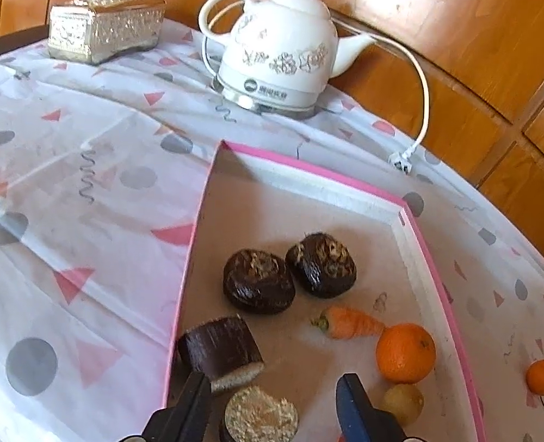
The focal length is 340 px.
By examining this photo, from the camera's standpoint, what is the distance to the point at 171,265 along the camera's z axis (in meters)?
0.197

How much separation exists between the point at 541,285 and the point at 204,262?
0.475 m

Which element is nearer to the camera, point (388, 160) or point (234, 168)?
point (234, 168)

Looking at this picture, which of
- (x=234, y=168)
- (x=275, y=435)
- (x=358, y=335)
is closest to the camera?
(x=275, y=435)

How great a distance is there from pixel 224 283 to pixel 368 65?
0.454 meters

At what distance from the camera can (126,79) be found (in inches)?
14.97

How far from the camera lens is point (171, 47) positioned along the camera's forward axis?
520 mm

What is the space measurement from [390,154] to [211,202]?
1.063ft

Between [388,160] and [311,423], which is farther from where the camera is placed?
[388,160]

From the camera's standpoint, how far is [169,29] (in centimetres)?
54.7

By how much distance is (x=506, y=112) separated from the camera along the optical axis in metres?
0.414

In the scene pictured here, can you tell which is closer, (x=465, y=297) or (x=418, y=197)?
(x=465, y=297)

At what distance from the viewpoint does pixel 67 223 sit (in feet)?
0.629

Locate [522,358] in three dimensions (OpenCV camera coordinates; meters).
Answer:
(0.285, 0.136, 0.274)

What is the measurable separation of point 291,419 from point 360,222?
0.685ft

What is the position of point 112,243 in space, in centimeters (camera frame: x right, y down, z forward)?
(-10.0, 1.0, 19.4)

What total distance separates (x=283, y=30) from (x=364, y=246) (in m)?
0.278

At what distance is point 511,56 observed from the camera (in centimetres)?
36.9

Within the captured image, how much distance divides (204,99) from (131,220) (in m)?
0.217

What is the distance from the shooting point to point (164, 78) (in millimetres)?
416

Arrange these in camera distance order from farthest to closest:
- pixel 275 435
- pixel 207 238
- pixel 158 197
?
pixel 158 197
pixel 207 238
pixel 275 435

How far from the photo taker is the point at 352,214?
30.7 centimetres

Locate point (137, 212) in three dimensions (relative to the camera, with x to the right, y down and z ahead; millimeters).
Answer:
(-94, -9, 221)
